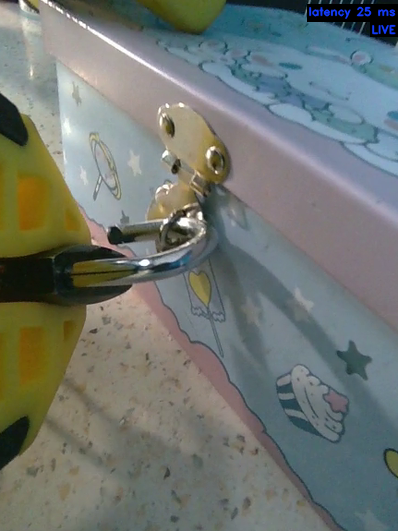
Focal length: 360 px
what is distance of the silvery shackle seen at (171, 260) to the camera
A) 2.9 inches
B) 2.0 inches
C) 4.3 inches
A
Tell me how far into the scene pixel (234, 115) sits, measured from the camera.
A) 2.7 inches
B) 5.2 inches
A
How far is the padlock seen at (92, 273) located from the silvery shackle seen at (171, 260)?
0.7 inches
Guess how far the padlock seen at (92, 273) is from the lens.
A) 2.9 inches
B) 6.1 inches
A
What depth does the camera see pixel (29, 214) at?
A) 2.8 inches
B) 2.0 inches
A
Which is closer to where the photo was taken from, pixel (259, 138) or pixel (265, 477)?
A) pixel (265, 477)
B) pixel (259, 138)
B
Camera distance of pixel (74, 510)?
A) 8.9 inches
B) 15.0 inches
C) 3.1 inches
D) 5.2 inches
C
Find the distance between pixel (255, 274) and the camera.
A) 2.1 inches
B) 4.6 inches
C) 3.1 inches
C
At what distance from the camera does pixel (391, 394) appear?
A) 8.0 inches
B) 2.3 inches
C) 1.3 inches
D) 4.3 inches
B
